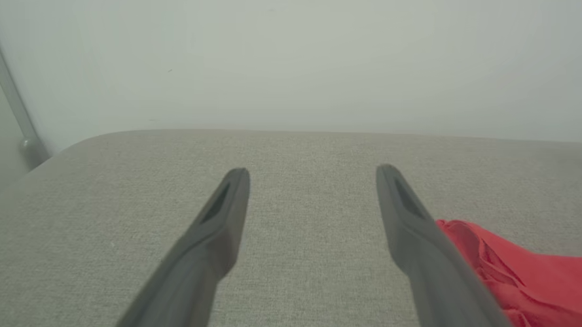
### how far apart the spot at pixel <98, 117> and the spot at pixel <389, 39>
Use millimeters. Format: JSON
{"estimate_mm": 666}

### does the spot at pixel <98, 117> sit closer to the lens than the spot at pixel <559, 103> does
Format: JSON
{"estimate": false}

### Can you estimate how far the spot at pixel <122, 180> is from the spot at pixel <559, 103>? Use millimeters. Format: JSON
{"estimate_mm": 820}

